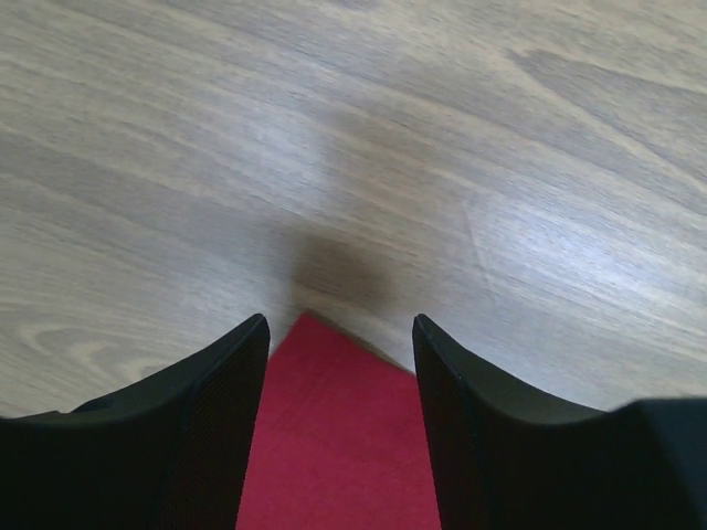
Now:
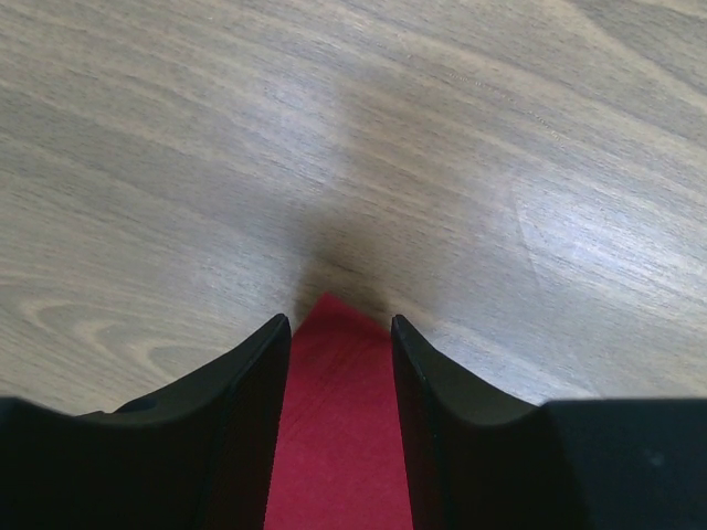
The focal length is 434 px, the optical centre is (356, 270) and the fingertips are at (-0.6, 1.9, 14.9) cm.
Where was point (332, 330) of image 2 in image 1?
[310, 346]
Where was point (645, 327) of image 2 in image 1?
[591, 338]
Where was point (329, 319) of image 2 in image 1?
[308, 336]
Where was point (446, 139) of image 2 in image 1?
[408, 175]
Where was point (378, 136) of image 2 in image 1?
[347, 173]
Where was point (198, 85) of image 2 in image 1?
[186, 130]
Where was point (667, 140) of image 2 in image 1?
[599, 174]
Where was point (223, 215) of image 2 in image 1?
[209, 244]
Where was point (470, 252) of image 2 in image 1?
[432, 274]
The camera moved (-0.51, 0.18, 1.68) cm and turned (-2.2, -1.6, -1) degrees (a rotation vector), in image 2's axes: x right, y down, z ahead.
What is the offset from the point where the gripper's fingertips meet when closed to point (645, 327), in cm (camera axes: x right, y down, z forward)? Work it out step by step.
Same point in image 1: (591, 338)
Lens distortion: small
With the camera's turn undone = (591, 338) rotated by (2.2, 1.6, 1) degrees = (604, 326)
Shift in x = 604 - 645 = -41 px
Pixels from centre = 604 - 356 = 248 px
Depth = (focal length · move right - pixels from centre · move ahead) / shift = (434 · (-0.51) - 248 · 1.68) / (-41) = (-221.34 - 416.64) / (-41) = -637.98 / (-41) = 15.6 cm
Right of the camera = (x - centre x) · depth / focal length = (645 - 356) · 15.6 / 434 = 10.4 cm
Down from the camera = (y - centre y) · depth / focal length = (327 - 270) · 15.6 / 434 = 2.0 cm
Offset = (right, down, depth) - fingertips = (10.4, 2.0, 15.6) - (-0.6, 1.9, 14.9) = (11.0, 0.1, 0.7) cm
Would closing now pinch that exact spot? no
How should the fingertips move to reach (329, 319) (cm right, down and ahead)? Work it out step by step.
Same point in image 1: (308, 336)
Lens distortion: small, but the parallax is too slight for a reliable depth
Depth by eye ≈ 15.9 cm
Right of the camera = (x - centre x) · depth / focal length = (329 - 356) · 15.9 / 434 = -1.0 cm
Down from the camera = (y - centre y) · depth / focal length = (319 - 270) · 15.9 / 434 = 1.8 cm
Offset = (right, down, depth) - fingertips = (-1.0, 1.8, 15.9) - (-0.6, 1.9, 14.9) = (-0.4, -0.1, 1.0) cm
Would closing now pinch that exact spot? maybe
